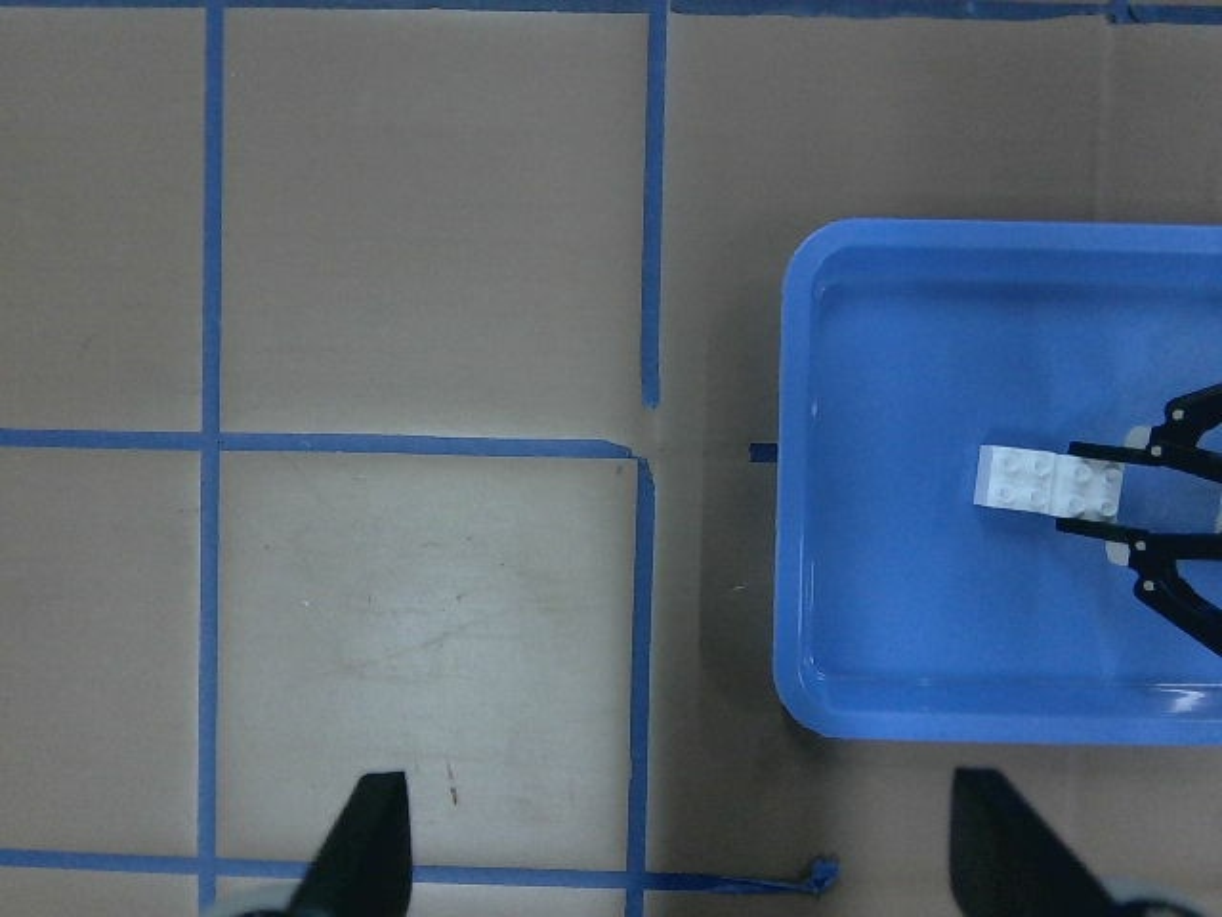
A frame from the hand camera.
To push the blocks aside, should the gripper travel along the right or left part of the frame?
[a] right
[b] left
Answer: a
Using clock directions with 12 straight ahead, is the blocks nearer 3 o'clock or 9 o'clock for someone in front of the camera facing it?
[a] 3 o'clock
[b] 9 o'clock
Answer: b
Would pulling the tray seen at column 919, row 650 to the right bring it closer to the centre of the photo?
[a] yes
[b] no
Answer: b
